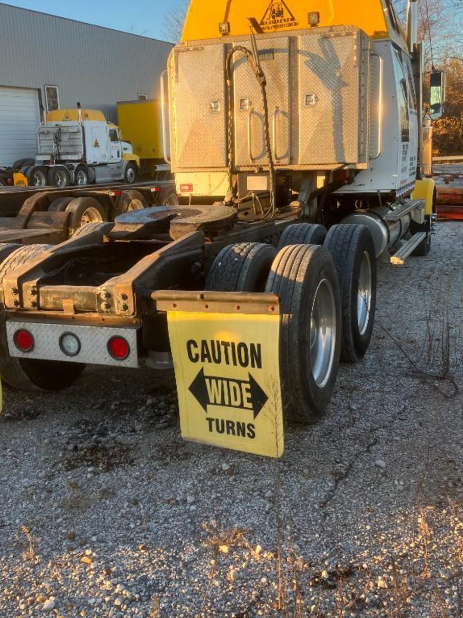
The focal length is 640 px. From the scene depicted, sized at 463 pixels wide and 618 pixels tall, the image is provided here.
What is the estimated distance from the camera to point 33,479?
3.56 meters

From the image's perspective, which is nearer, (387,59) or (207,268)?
(207,268)

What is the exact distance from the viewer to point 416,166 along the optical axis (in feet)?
30.6

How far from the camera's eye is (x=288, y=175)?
7006 millimetres

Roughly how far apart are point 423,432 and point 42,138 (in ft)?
75.8

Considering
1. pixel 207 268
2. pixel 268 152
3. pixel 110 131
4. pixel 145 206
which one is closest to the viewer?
pixel 207 268

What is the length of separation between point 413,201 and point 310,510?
7.03 metres

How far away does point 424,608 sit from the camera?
249 centimetres

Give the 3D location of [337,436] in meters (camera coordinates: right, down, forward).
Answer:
(0.65, 0.78, 3.98)

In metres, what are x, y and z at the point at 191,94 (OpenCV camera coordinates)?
(-0.42, -2.24, 6.57)

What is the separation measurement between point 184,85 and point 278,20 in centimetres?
146

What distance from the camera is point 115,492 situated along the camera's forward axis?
3.39 m

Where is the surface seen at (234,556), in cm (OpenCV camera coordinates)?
(1, 108, 285)

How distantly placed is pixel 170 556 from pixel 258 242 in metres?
2.61

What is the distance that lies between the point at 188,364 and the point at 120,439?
0.87 m

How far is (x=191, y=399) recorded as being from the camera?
3549 mm

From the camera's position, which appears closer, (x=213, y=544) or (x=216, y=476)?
(x=213, y=544)

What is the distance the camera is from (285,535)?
9.80ft

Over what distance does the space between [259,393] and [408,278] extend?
6075 millimetres

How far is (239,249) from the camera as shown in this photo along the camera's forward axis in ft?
14.0

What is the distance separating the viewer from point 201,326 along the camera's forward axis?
3.42 metres

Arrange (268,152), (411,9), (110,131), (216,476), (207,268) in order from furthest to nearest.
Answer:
(110,131), (411,9), (268,152), (207,268), (216,476)

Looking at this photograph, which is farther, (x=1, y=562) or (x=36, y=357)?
(x=36, y=357)
